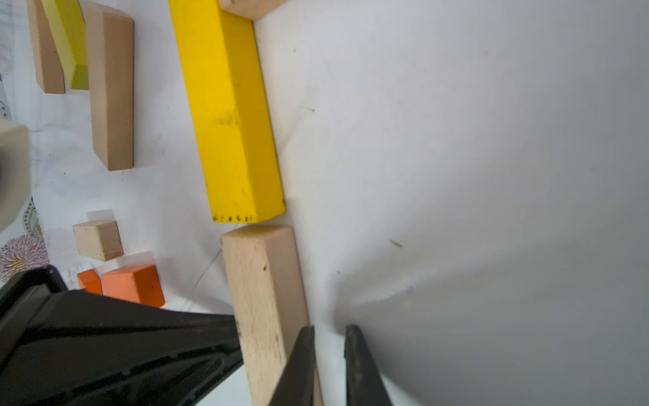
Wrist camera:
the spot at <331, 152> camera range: 8.5 cm
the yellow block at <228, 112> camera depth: 8.9 cm
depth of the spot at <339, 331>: 10.1 cm
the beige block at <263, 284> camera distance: 9.6 cm
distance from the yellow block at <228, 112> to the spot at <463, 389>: 10.1 cm
